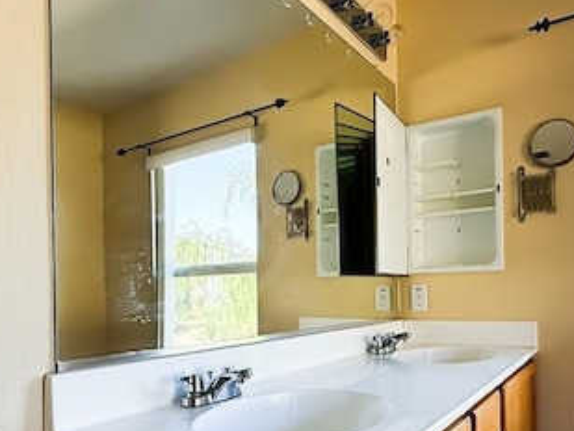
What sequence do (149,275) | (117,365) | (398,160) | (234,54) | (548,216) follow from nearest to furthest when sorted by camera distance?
(117,365) < (149,275) < (234,54) < (548,216) < (398,160)

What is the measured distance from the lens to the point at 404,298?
2.12 m

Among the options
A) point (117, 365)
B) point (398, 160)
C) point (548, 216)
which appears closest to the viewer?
point (117, 365)

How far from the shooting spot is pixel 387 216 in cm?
194

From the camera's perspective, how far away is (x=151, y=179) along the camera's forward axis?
3.75 ft

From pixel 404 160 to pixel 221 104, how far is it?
3.47 ft

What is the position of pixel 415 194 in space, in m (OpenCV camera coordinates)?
(0.61, -0.08, 2.19)

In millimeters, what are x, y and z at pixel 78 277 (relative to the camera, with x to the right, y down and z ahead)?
(-407, 133, 937)

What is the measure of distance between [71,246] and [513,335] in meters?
1.64

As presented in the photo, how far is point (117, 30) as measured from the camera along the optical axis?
113 cm

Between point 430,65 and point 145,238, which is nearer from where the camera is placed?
point 145,238

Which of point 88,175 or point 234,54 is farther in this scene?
point 234,54

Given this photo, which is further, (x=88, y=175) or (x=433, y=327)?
(x=433, y=327)

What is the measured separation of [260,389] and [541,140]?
1.47 meters

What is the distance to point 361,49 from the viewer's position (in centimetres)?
207

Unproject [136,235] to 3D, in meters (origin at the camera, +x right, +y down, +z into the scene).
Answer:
(-0.34, 0.06, 1.08)

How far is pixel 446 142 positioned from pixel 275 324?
127cm

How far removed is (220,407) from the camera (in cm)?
96

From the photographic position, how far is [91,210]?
3.24 ft

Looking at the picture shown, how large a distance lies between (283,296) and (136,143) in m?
0.65

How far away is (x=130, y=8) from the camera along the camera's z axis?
1.17 meters

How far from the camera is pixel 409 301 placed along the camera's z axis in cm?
210

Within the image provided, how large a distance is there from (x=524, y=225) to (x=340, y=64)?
3.18 feet
